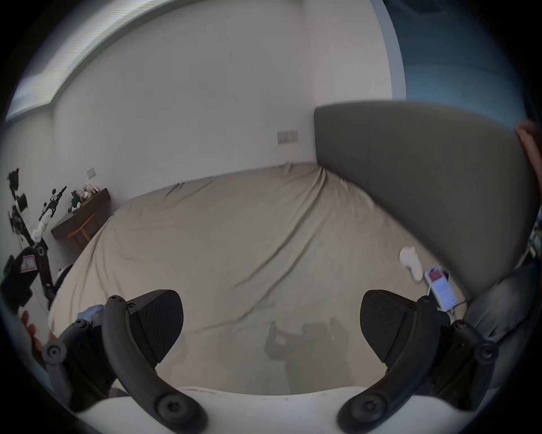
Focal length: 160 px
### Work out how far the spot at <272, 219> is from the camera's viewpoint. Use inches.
26.9

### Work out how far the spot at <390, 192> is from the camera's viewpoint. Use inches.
22.2

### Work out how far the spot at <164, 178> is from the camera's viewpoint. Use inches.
49.5

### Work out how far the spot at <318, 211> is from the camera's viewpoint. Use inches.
27.3

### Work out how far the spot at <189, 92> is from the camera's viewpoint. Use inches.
36.0

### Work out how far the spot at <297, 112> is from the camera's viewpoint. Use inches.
44.6

